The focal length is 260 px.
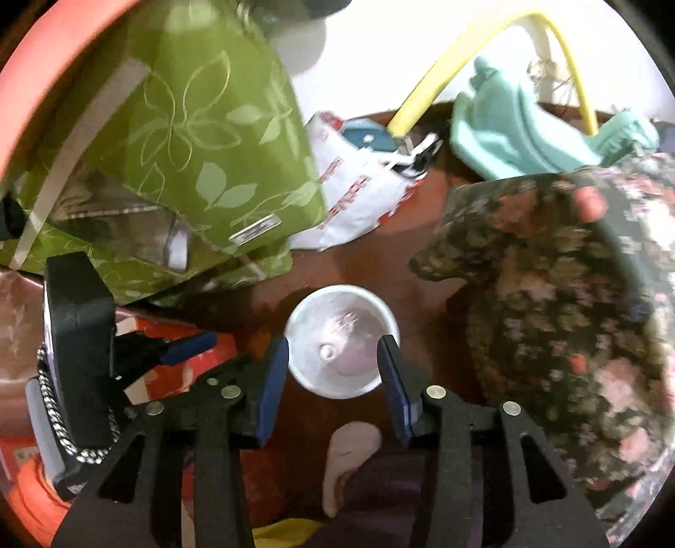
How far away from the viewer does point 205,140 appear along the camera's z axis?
0.158 meters

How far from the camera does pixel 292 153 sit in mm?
222

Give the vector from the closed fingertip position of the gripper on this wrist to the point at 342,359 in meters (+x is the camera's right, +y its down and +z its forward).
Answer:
(0.029, 0.141, 0.421)

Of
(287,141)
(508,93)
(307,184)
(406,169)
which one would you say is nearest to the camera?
(287,141)

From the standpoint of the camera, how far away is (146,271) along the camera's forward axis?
0.299 m

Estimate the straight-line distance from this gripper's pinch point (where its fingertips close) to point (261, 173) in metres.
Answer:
0.165

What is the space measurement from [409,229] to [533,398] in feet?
1.673

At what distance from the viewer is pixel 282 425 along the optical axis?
57.8 centimetres

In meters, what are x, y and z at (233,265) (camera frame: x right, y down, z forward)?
(-0.213, -0.029, 0.555)

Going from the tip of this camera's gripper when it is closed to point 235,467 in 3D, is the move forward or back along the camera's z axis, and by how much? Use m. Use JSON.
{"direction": "back", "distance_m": 0.079}

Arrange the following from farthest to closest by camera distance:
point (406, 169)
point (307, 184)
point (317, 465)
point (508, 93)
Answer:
1. point (406, 169)
2. point (317, 465)
3. point (508, 93)
4. point (307, 184)

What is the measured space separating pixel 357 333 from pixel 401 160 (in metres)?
0.447

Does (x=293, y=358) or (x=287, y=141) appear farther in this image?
(x=293, y=358)

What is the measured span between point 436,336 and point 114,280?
63.3cm

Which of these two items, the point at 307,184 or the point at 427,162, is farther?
the point at 427,162

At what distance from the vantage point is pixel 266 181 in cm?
22.4

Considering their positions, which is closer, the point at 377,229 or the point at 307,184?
the point at 307,184

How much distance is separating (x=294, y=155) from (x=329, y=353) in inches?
17.35

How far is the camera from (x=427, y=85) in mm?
525

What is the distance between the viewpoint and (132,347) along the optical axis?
0.150 meters

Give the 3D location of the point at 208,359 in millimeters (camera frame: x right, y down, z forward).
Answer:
(-260, 174, 500)

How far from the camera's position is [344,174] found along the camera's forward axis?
1.574 feet

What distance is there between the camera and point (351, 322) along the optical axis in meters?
0.566

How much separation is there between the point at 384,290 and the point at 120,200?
0.551m

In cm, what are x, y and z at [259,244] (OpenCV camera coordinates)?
(-8.4, -4.2, 30.8)

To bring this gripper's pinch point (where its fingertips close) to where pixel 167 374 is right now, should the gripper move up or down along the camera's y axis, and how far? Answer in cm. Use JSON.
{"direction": "down", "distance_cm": 13.4}

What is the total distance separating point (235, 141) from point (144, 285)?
0.958 ft
